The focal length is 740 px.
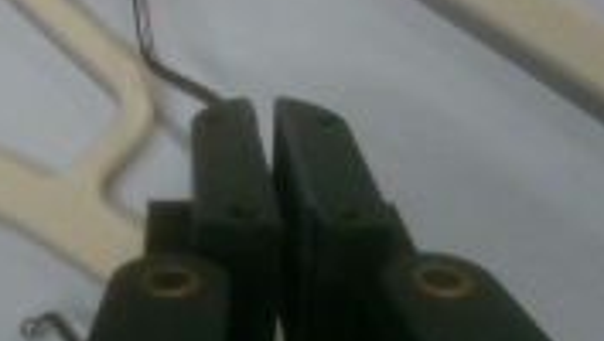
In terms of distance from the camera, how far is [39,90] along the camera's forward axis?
13.6 centimetres

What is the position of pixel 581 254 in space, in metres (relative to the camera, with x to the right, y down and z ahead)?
(0.043, 0.013, 0.124)

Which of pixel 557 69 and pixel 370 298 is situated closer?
pixel 370 298

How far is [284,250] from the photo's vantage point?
84mm

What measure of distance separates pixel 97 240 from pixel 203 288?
6.1 cm

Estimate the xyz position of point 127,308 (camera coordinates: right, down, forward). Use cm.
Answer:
(-1.6, 1.2, 6.6)

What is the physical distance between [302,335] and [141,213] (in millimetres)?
56

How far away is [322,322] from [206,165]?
2.2 centimetres

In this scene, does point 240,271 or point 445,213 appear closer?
point 240,271

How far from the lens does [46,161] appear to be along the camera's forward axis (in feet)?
0.433

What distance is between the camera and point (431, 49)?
135 millimetres

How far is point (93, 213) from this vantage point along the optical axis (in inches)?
4.97

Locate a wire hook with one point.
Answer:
(145, 42)

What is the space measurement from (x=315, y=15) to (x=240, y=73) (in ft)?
0.058

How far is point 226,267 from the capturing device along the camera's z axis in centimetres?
7.7

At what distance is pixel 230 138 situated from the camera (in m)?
0.092

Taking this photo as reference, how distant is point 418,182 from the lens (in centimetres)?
12.8

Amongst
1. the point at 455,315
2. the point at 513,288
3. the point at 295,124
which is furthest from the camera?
the point at 513,288
